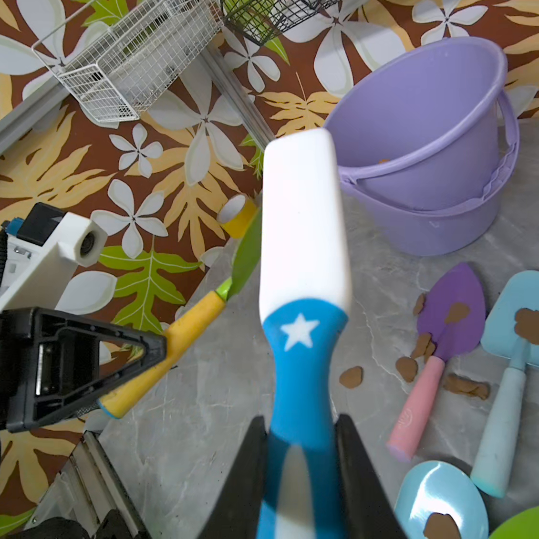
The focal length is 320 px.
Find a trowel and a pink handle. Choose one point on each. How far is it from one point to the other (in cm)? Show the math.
Trowel: at (525, 335), depth ≈ 32.2 cm
Pink handle: at (417, 409), depth ≈ 31.4 cm
Difference in the image plane ≈ 12.9 cm
Depth difference = 32.2 - 31.4 = 0.8 cm
Straight-line distance = √(difference in the image plane² + depth difference²) = √(12.9² + 0.8²) = 12.9 cm
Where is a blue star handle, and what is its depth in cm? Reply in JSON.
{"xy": [303, 506], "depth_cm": 7.1}
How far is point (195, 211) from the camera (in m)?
0.754
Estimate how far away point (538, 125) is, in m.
0.466
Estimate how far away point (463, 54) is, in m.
0.366
